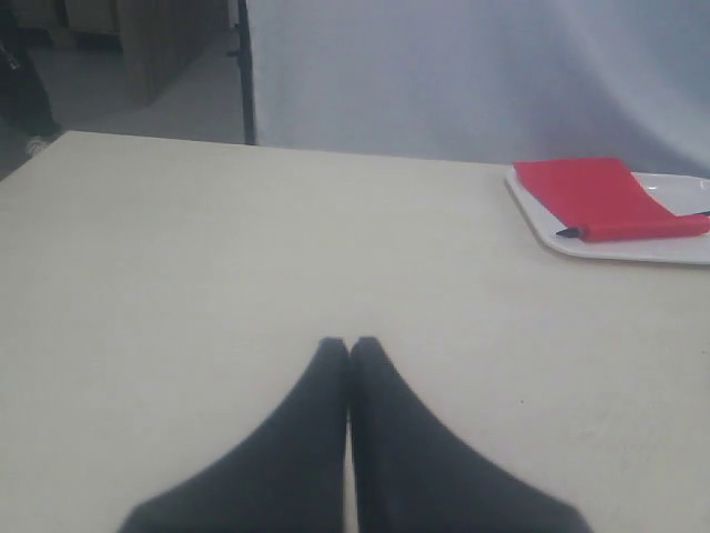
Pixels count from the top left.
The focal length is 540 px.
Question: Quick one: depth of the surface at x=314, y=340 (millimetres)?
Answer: 387 millimetres

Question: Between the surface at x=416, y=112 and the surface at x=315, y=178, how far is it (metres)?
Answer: 0.222 metres

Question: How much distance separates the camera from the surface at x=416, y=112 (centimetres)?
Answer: 74.4 centimetres

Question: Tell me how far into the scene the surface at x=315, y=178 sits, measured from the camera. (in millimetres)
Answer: 597 millimetres

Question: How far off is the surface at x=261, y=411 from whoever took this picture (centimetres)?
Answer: 33.4 centimetres

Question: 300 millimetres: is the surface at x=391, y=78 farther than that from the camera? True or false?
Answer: true

